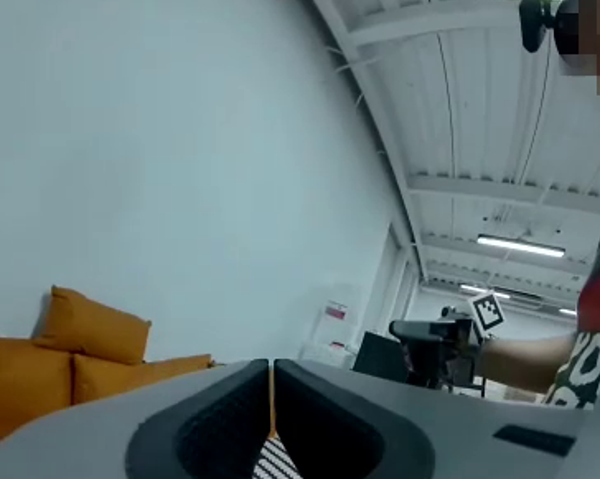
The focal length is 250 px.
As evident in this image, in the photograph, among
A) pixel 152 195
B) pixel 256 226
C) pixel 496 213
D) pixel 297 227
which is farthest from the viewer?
pixel 496 213

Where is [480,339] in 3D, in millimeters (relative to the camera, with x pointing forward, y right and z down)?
(321, 273, 150)

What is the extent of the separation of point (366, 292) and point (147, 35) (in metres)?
2.487

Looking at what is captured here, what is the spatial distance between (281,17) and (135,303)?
4.697ft

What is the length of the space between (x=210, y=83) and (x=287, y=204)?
2.200 ft

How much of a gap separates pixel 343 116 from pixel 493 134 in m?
1.252

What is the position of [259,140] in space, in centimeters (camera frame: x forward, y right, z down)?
(103.9, -17.3, -43.7)

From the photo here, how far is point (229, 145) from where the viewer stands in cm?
91.9

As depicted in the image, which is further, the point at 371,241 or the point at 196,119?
the point at 371,241

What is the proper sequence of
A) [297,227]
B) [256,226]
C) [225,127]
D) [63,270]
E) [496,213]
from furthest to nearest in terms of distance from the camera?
[496,213], [297,227], [256,226], [225,127], [63,270]

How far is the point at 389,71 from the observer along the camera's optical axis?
1538 mm

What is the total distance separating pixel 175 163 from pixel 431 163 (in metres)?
2.381

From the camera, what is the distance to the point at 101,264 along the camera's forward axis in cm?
57.9

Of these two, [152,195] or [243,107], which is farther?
[243,107]

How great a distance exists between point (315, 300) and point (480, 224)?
2578 millimetres

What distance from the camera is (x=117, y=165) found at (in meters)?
0.586

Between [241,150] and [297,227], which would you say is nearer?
[241,150]

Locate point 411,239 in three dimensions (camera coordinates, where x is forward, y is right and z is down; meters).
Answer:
(3.616, 1.672, 0.001)

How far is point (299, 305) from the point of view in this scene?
1481 millimetres

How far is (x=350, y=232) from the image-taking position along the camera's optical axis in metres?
1.912

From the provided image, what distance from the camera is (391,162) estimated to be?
2.163m

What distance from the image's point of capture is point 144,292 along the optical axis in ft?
2.308

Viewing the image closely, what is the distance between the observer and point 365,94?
5.189ft
